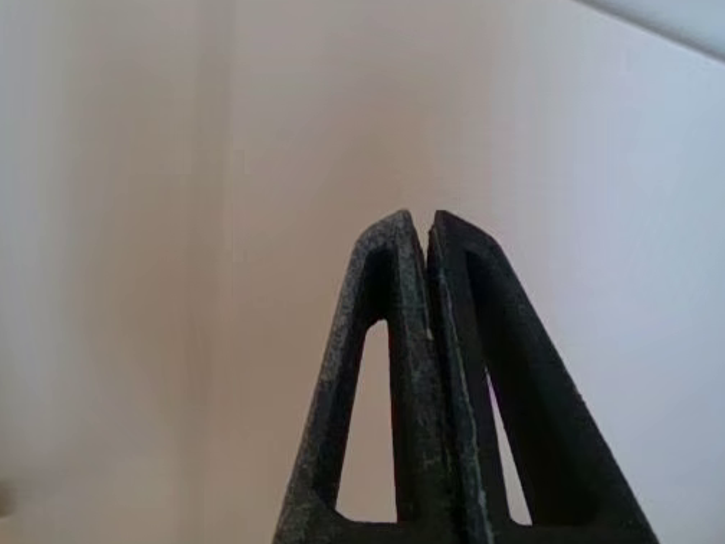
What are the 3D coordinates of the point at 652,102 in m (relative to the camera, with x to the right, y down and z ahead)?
(0.127, -0.075, 0.412)

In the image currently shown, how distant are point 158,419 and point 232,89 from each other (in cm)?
38.7

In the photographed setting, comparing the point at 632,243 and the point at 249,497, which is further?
the point at 249,497

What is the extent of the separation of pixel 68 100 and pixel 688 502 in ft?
2.080

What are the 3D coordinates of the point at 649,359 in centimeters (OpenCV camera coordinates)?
(13.8, 4.2, 45.5)

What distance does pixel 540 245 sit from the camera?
1.588ft

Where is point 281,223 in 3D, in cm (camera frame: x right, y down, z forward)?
(-5.9, -3.4, 65.3)

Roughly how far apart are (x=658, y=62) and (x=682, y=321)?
12.0 centimetres

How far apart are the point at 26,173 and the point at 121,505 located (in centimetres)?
38.3

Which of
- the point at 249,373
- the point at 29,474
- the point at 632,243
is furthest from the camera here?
the point at 29,474

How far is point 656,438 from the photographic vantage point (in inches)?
18.36

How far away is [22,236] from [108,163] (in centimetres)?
27.7

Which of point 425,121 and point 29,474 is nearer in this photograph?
point 425,121

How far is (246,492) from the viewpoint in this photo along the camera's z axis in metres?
0.809

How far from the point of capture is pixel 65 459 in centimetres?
114.6

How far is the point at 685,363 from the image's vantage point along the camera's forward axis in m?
0.441

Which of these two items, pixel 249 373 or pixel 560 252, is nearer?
pixel 560 252

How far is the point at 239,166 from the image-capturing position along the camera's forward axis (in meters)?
0.664

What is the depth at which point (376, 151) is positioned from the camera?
55.7 centimetres

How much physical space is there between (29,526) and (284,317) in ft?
2.869

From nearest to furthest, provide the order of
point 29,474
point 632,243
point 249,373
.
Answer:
point 632,243, point 249,373, point 29,474

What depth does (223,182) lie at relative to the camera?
68.7 cm

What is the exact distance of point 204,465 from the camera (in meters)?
0.855
